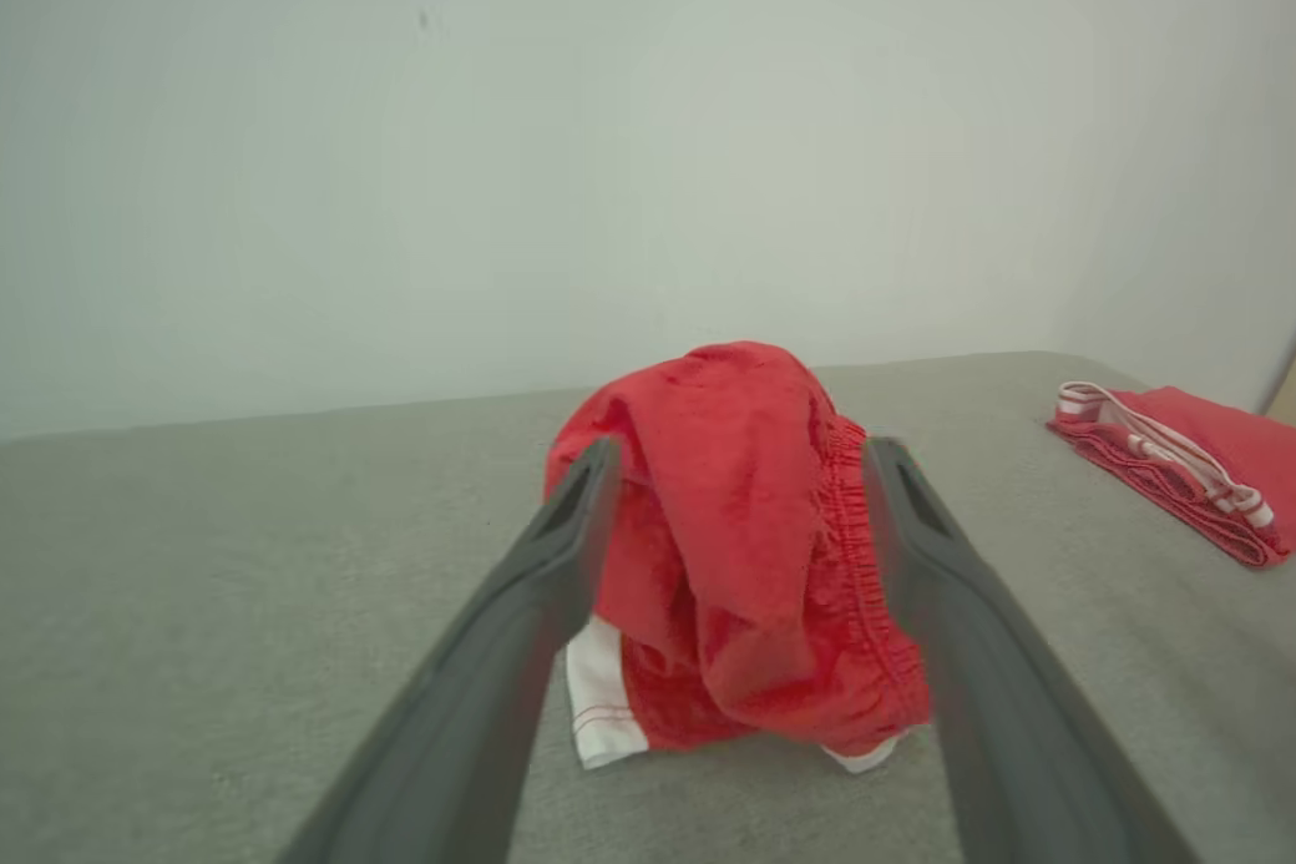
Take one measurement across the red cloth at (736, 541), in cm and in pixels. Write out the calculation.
True size ≈ 13.0 cm
Endpoints: (667, 361), (813, 741)
Size in the image = sqrt((813 - 667)^2 + (741 - 361)^2) = 407 px
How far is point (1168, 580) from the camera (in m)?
0.32
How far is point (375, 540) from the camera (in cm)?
27.4
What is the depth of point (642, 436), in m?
0.18
